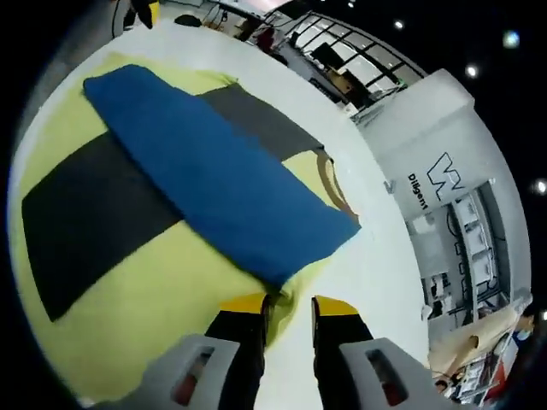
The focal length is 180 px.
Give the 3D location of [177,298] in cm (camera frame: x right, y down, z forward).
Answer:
(-6.7, 5.3, 9.1)

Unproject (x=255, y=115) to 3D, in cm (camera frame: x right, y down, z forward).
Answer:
(-3.9, -14.1, 22.8)

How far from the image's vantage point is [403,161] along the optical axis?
2111 mm

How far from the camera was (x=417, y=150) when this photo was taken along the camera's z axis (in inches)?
76.41

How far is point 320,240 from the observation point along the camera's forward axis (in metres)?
0.20

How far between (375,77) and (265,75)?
388.0 centimetres

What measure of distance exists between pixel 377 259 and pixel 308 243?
0.752 ft

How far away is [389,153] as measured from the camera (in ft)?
7.09

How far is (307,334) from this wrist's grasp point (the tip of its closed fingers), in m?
0.06

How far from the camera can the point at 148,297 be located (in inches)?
3.06

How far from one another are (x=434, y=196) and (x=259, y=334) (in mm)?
2723

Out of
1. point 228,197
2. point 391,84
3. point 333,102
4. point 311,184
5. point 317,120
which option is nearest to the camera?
point 228,197

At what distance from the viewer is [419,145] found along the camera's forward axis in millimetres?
1911

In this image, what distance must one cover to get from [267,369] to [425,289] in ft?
6.88

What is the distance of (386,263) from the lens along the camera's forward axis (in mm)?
368

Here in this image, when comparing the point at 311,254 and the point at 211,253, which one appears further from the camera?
the point at 311,254

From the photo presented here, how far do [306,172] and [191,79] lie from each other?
8.87 inches

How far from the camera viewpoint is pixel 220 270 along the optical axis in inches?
4.73

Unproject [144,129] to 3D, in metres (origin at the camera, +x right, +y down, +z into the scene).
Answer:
(-0.117, -0.072, 0.107)

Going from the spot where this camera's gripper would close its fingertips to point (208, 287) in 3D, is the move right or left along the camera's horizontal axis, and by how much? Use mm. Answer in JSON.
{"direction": "left", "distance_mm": 63}

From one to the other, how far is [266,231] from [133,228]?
0.11m

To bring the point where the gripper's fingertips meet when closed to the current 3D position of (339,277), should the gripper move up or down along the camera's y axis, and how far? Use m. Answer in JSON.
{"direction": "down", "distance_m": 0.026}

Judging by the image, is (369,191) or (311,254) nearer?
(311,254)

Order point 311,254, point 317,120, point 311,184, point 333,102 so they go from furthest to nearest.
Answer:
point 333,102
point 317,120
point 311,184
point 311,254

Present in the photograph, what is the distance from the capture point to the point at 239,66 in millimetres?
298

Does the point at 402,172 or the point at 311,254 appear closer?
the point at 311,254

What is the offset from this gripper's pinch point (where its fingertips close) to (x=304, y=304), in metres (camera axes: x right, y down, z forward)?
(0.009, 0.033, 0.033)
